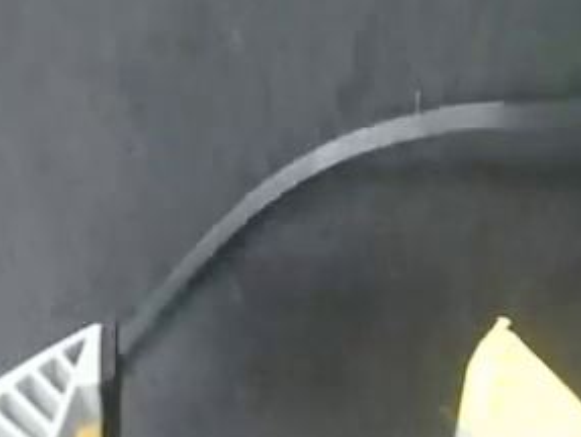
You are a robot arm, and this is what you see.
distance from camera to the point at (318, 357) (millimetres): 148
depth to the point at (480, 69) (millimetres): 145
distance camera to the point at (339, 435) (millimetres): 149
